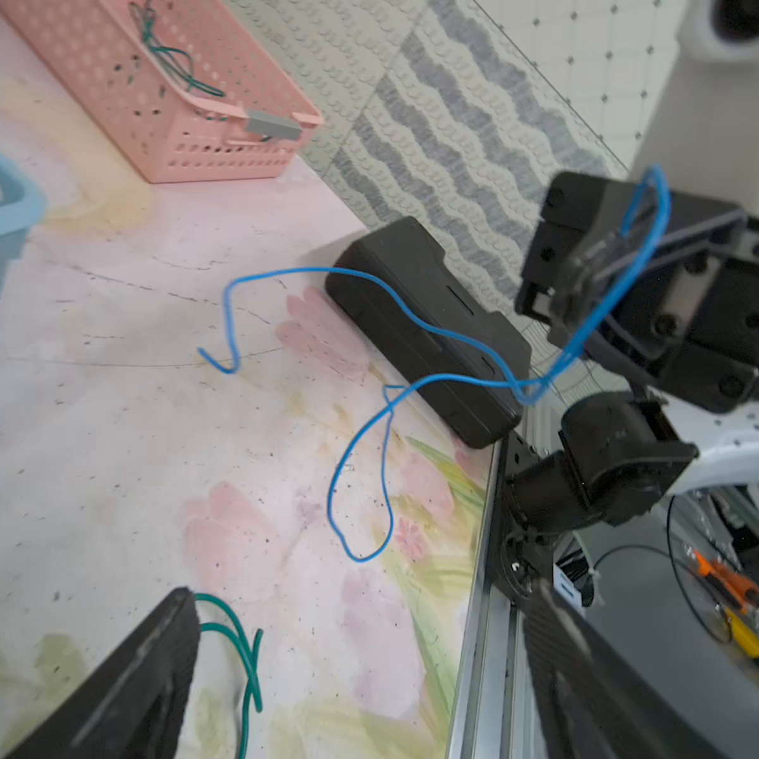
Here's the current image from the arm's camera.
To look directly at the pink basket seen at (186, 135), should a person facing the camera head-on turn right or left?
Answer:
right
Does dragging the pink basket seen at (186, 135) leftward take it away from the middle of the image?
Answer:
yes
